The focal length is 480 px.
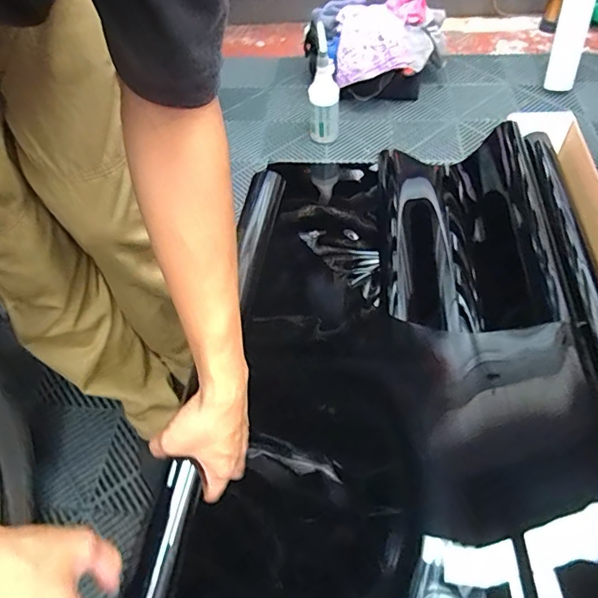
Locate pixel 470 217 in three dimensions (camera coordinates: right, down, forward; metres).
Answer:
(0.427, -0.203, 1.201)

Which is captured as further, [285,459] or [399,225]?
[399,225]

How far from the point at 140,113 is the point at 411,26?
133.7 centimetres

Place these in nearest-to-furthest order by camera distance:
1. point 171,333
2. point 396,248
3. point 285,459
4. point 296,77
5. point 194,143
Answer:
point 194,143, point 171,333, point 285,459, point 396,248, point 296,77

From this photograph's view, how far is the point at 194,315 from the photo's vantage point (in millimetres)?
386

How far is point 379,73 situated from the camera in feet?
4.708

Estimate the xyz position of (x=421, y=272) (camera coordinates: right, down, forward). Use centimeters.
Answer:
(29.8, -6.4, 117.5)

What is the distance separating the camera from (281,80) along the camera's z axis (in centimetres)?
153.2

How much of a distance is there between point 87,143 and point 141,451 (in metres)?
0.643

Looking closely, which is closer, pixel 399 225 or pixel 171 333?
pixel 171 333

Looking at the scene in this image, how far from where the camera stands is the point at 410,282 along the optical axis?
46.41 inches

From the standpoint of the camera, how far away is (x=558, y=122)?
4.029 ft

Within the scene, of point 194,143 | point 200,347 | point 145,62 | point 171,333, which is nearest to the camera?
point 145,62

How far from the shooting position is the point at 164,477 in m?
0.894

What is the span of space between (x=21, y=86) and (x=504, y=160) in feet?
3.697

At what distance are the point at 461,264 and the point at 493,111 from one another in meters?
0.654

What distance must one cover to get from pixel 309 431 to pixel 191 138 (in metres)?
0.870

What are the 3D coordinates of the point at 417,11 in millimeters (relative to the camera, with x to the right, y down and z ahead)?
(349, -847, 1417)

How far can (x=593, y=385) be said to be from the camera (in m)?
0.814

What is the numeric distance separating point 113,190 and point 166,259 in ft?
0.677

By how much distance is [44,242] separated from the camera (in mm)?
573

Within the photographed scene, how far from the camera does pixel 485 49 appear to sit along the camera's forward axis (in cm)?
179.1

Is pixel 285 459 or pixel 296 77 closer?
pixel 285 459
